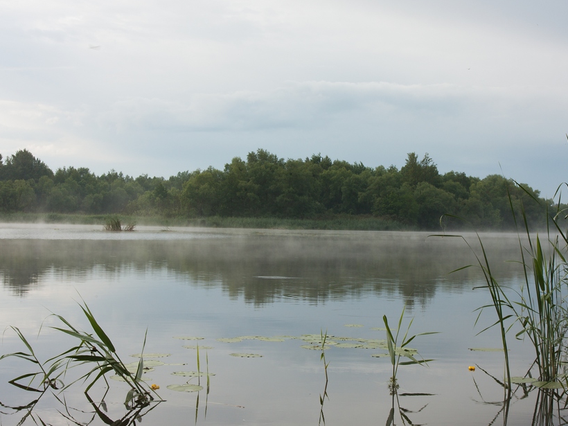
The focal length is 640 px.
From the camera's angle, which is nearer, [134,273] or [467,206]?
[134,273]

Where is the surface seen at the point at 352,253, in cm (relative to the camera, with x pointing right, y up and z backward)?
(211, -124, -1970)

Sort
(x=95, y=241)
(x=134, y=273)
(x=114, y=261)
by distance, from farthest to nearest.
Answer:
(x=95, y=241) > (x=114, y=261) > (x=134, y=273)

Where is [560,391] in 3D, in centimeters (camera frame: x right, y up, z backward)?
(187, -121, -422)

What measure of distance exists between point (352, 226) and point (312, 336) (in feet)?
192

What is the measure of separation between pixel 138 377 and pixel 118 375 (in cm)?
64

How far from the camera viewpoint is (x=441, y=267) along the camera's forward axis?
1412 centimetres

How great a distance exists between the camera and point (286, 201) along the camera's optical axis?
71.1 metres

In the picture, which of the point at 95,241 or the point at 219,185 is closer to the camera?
the point at 95,241

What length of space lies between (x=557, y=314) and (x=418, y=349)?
4.63ft

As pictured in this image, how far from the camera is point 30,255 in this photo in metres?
15.0

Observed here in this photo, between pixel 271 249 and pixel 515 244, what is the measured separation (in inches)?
521

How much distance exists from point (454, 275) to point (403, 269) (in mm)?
1435

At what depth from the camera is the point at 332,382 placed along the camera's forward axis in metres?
4.22

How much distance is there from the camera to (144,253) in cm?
1700

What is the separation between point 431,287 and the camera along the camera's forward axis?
985cm

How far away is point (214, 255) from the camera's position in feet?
54.5

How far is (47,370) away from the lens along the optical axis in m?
4.49

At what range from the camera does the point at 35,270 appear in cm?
1130

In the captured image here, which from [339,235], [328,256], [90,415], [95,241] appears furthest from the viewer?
[339,235]

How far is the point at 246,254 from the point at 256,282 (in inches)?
299

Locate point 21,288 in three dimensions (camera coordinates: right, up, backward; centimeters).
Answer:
(-345, -100, -876)

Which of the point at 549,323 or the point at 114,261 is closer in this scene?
the point at 549,323
